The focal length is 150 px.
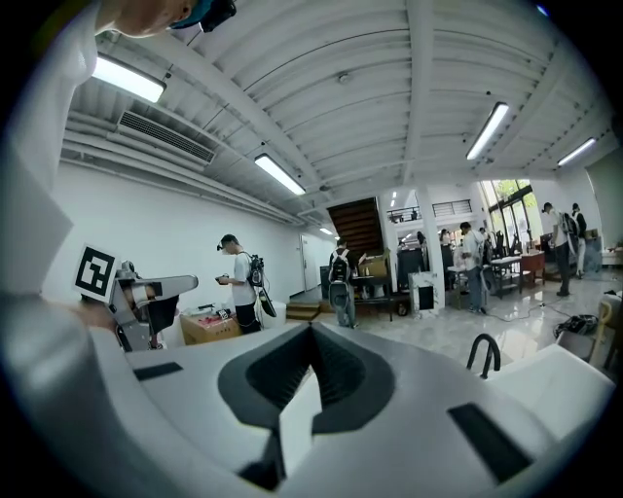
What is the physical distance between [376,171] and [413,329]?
9.934 ft

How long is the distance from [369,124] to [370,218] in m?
2.915

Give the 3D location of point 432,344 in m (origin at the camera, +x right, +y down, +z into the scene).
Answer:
(1.599, 1.261, 1.426)

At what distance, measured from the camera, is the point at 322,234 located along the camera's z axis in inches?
254.56

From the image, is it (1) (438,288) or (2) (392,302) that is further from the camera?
(2) (392,302)

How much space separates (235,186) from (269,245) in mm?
1660

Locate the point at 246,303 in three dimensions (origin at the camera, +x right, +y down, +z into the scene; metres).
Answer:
(-0.830, 0.673, 1.694)

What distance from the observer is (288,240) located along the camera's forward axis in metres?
4.573

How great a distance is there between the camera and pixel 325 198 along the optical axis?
380.3cm

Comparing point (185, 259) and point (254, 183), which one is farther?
point (254, 183)

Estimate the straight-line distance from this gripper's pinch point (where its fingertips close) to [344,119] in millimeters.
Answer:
2236

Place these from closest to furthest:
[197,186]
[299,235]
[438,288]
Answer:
[197,186] → [438,288] → [299,235]

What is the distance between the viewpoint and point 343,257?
238.1 cm

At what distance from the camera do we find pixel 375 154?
215.8 cm

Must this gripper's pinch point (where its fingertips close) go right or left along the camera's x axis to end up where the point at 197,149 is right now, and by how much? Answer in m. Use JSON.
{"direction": "left", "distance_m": 1.463}

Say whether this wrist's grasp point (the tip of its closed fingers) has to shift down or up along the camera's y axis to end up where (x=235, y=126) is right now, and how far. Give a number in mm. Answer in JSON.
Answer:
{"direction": "up", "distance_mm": 1583}

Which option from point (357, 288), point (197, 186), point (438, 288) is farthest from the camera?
point (357, 288)

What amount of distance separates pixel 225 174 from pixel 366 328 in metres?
3.773

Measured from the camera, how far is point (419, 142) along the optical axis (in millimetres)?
1557

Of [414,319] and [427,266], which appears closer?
[414,319]

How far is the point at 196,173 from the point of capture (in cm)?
163.4

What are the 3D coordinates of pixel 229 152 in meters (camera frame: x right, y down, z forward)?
(-1.237, -1.458, 1.760)

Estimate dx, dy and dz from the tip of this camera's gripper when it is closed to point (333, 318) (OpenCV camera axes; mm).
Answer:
(470, 1485, 3012)

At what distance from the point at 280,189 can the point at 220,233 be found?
1.580m

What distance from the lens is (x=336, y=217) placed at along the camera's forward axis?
4.371m

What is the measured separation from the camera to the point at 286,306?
3731 mm

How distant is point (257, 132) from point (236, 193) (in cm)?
111.7
